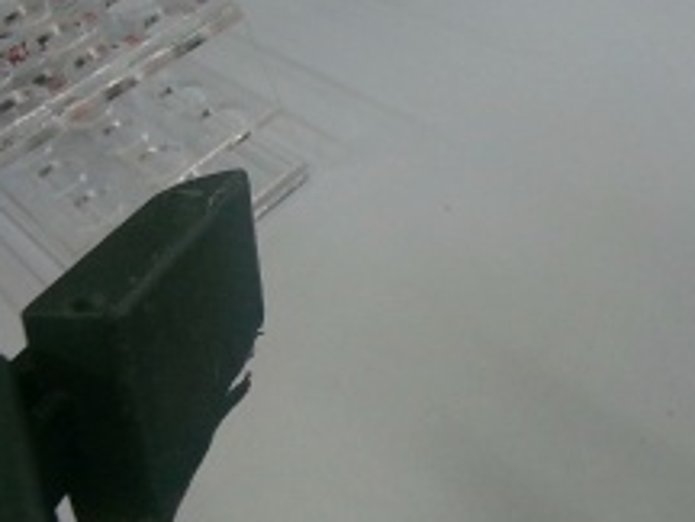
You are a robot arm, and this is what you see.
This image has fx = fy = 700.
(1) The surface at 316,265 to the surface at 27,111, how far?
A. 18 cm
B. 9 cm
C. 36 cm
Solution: B
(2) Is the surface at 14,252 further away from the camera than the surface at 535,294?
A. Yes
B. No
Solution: A
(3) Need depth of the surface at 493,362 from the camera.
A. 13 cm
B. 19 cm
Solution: B
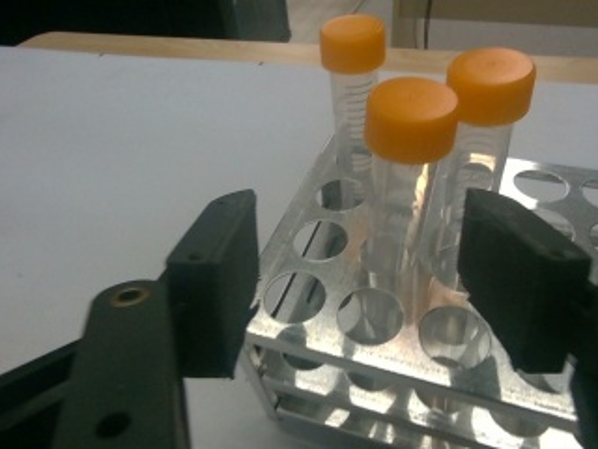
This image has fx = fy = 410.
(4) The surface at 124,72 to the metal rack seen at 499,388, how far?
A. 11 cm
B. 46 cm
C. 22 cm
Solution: B
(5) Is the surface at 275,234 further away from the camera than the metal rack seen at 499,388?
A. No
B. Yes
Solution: B
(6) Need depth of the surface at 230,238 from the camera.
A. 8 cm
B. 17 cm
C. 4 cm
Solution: A
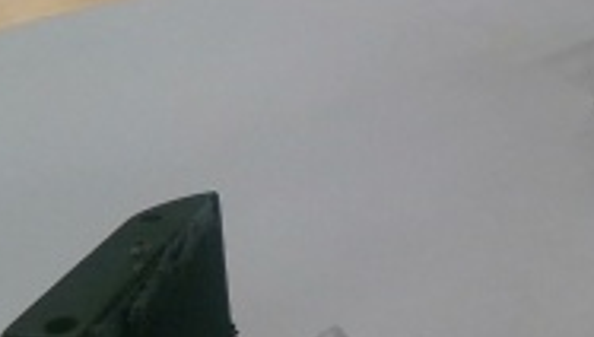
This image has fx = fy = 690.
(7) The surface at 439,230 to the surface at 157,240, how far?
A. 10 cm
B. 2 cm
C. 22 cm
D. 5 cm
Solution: C
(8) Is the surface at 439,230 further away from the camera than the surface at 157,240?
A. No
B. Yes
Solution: B
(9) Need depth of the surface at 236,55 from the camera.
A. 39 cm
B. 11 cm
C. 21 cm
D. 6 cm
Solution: A
